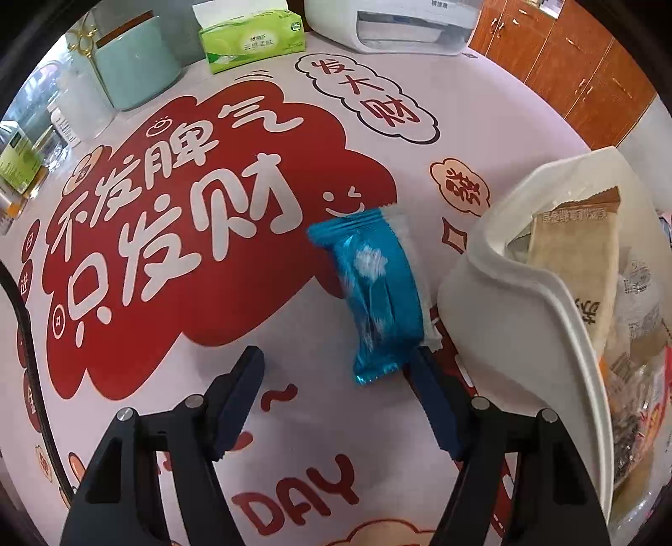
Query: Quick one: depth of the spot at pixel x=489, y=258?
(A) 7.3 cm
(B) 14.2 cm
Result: A
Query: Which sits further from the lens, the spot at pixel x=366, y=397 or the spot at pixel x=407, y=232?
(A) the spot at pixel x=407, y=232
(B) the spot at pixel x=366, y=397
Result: A
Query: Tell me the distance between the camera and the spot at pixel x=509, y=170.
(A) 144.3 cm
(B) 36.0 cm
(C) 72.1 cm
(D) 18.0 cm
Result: D
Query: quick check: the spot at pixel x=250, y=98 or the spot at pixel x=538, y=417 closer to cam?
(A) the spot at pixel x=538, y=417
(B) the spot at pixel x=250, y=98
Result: A
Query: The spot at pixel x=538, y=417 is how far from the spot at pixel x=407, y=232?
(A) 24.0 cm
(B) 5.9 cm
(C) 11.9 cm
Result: C
